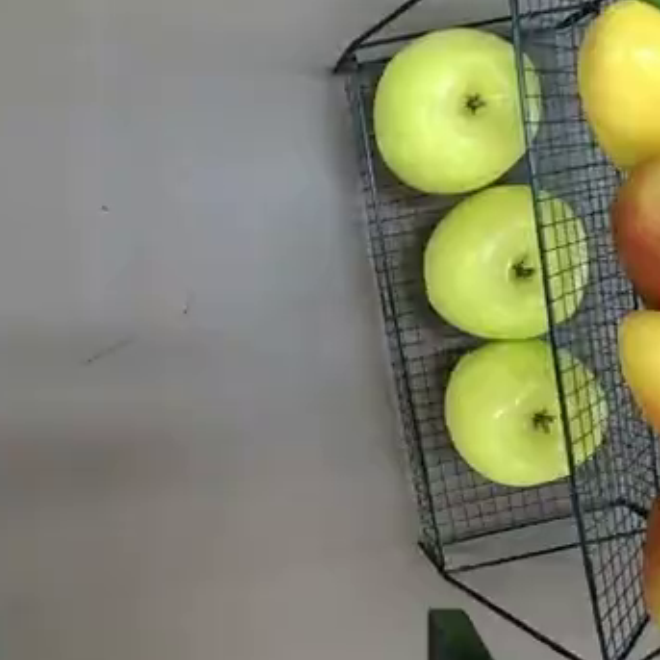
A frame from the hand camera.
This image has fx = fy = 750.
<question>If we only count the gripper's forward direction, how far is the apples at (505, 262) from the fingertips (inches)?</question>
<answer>Approximately 14 in.</answer>
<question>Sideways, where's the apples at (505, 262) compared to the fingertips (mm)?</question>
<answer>Something like 176 mm right.</answer>
